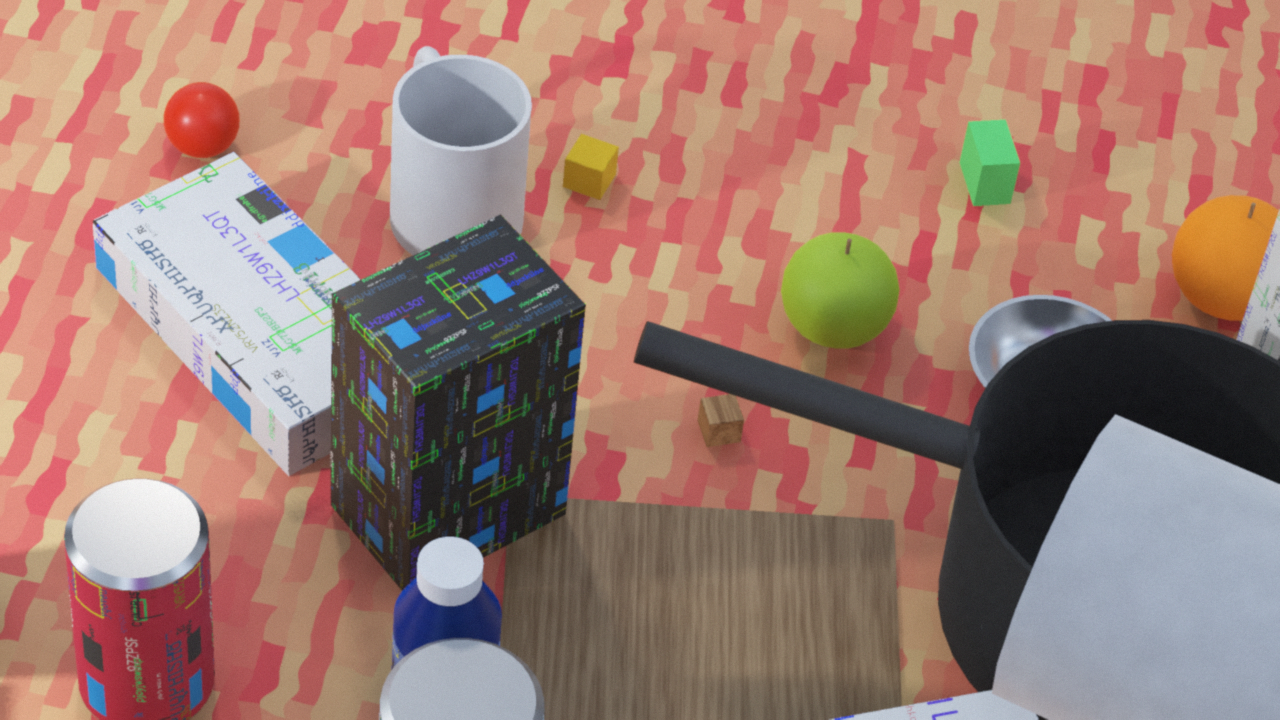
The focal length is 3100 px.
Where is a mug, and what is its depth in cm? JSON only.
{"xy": [454, 175], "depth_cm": 166.6}
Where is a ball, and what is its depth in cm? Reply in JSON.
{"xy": [201, 120], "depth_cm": 173.0}
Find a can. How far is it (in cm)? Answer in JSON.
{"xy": [141, 601], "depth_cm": 141.7}
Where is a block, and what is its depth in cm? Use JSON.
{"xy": [989, 162], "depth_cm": 176.1}
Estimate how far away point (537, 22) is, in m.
1.859
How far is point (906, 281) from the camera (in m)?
1.740
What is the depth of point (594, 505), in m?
1.614
